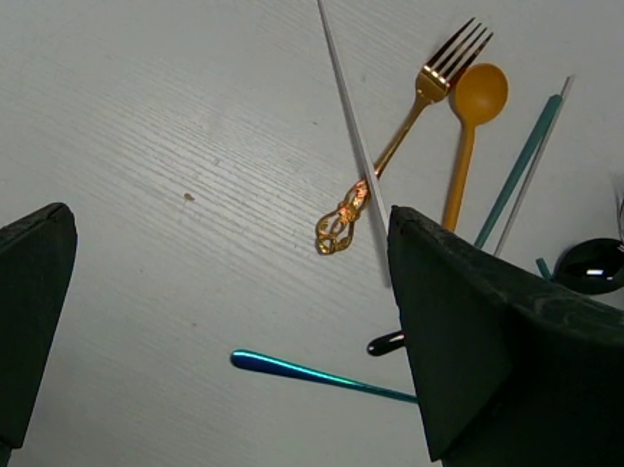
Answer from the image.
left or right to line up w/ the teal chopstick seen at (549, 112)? right
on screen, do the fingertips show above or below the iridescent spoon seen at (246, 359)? above
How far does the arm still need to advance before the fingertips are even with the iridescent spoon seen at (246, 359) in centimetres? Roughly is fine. roughly 4cm
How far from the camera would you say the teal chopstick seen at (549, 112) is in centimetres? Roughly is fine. roughly 44cm
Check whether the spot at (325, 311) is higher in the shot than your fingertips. no
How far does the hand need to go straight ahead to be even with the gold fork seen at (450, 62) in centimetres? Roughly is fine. roughly 24cm
